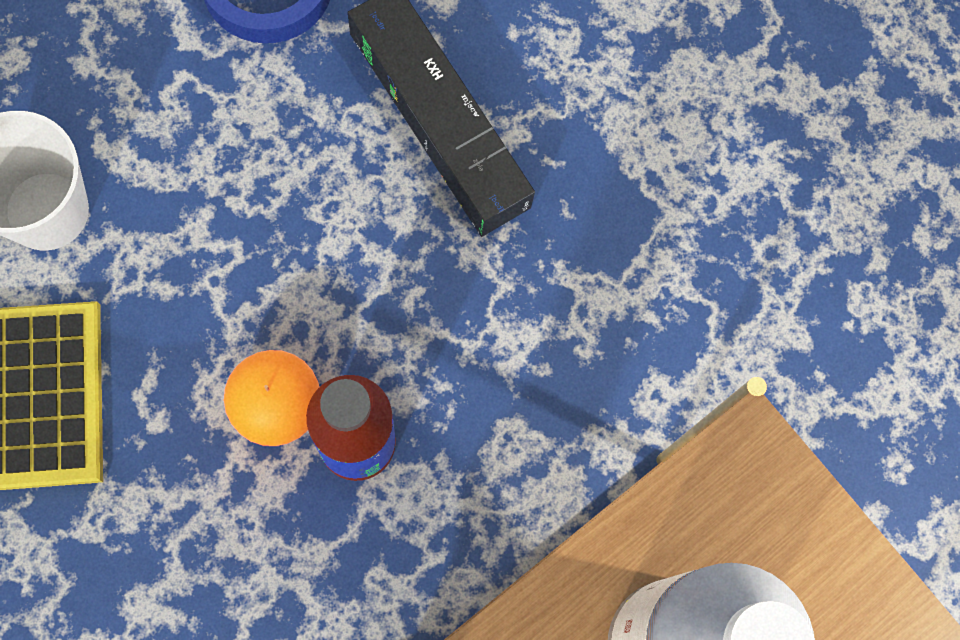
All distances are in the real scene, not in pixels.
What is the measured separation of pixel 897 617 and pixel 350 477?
1.328ft

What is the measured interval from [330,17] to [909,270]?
1.587 feet

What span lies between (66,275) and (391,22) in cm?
30.4

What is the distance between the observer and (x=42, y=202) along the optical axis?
1.00 m

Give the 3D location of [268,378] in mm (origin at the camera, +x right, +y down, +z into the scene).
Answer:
(-144, 40, 918)

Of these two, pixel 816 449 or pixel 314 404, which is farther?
pixel 816 449

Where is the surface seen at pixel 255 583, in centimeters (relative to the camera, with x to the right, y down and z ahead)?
(-15.7, 18.4, 94.5)

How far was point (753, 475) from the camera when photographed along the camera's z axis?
693mm

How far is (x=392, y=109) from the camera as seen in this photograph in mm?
1033

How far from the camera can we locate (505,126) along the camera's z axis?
40.69 inches

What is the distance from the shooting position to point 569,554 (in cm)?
68.0

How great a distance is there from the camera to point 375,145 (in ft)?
3.37

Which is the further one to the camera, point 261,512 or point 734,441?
point 261,512

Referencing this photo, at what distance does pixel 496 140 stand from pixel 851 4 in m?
0.32

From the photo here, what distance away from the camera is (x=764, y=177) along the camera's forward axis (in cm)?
103.3

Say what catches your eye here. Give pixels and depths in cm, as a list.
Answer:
- bottle (352,427): 81.6 cm

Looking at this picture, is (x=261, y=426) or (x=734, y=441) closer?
(x=734, y=441)

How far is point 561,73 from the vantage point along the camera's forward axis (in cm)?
104.6
